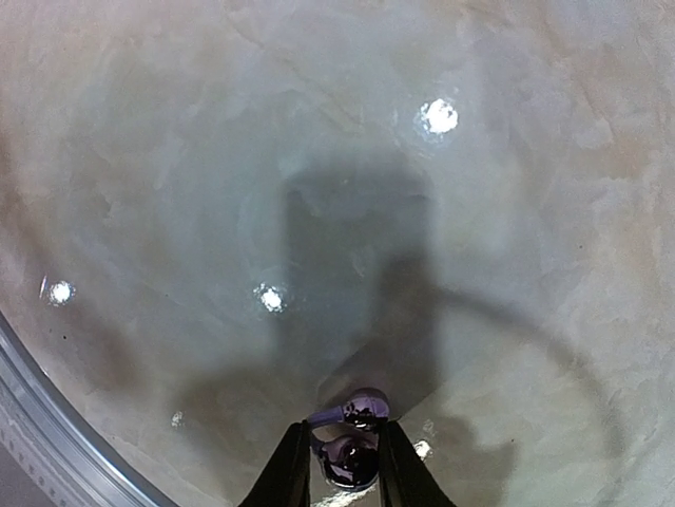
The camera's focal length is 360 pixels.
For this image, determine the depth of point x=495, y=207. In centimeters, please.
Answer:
Around 8.3 cm
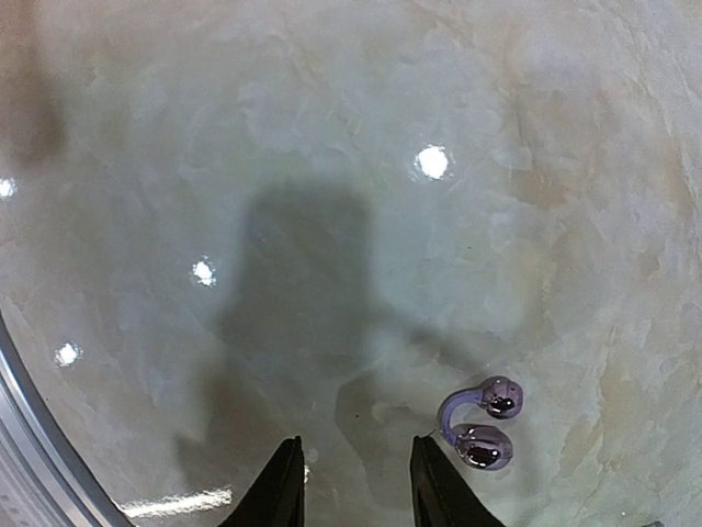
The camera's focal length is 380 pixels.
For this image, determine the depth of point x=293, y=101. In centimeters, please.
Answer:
Around 10.1 cm
